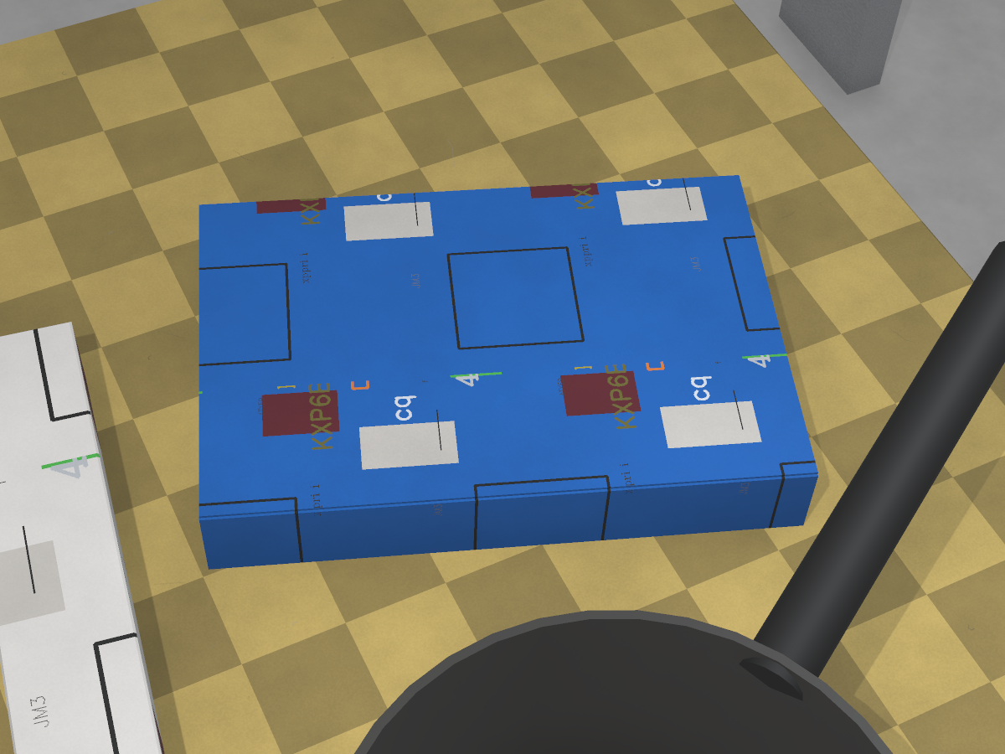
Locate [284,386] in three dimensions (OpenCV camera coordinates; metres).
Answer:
(-0.080, 0.004, 0.638)

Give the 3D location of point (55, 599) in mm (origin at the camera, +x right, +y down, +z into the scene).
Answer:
(-148, 74, 576)

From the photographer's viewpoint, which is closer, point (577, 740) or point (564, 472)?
point (577, 740)

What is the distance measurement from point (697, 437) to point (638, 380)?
0.107 ft

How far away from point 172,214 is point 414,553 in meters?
0.199

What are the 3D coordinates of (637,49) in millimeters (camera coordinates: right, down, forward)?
(63, -153, 809)

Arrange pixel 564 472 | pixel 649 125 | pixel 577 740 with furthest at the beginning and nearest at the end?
pixel 649 125, pixel 564 472, pixel 577 740

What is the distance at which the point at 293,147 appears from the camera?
2.500 feet

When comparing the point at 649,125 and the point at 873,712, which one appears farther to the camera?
the point at 649,125

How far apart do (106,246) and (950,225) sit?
4.130 ft

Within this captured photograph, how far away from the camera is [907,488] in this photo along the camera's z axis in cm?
53.0

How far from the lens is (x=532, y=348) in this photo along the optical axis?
65.3 cm

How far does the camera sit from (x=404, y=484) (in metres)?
0.613

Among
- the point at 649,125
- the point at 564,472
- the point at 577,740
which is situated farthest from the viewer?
the point at 649,125

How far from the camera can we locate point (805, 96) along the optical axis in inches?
31.20

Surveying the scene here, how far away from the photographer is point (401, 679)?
0.602 meters

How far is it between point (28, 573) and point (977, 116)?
1536mm

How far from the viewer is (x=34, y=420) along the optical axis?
0.621m

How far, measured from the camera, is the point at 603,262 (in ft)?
2.235

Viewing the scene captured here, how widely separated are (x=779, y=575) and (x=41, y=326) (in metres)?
0.307

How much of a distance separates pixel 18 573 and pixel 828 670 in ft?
0.922

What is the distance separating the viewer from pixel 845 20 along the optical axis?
73.75 inches
